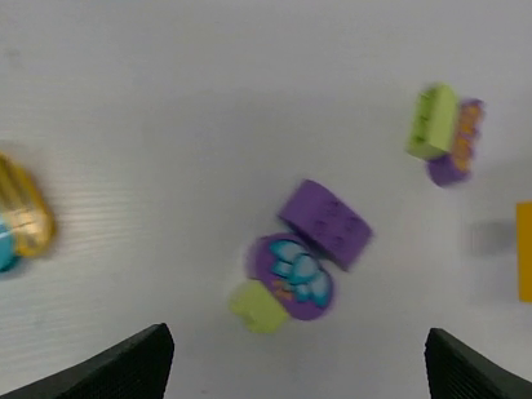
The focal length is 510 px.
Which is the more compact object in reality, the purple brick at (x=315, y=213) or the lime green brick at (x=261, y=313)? The lime green brick.
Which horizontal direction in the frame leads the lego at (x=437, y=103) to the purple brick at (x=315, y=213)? Left.
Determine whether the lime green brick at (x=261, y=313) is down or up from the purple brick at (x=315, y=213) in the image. Down.
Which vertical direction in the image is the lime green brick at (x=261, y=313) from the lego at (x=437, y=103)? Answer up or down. Down.
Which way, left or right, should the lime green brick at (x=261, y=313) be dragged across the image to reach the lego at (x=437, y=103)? Right.
